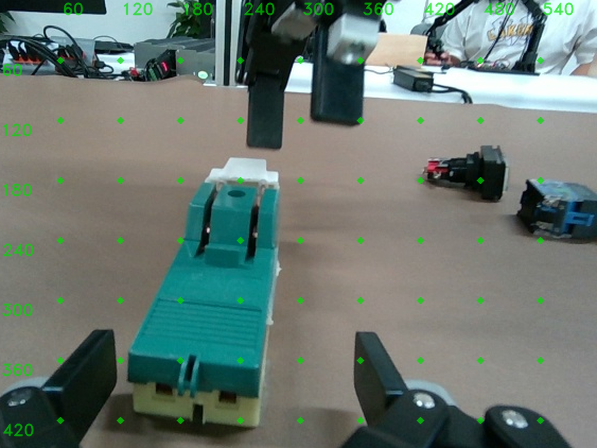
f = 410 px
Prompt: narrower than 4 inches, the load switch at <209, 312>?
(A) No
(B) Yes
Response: (B)

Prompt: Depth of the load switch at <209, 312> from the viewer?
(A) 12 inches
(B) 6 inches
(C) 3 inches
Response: (B)

